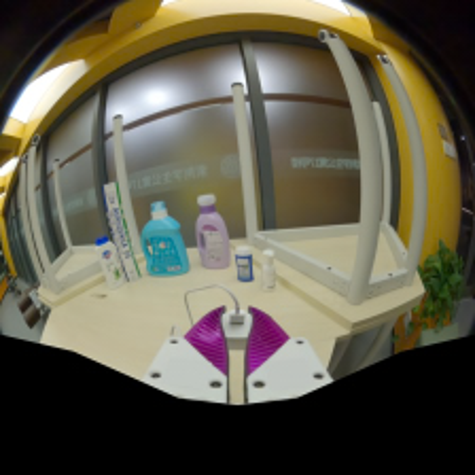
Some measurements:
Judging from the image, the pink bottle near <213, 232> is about 0.273 meters long.
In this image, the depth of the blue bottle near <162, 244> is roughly 0.636 meters.
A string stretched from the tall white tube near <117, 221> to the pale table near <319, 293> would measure 0.694 meters.
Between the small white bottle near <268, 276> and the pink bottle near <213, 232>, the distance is 0.254 meters.
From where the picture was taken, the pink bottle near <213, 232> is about 0.647 meters away.
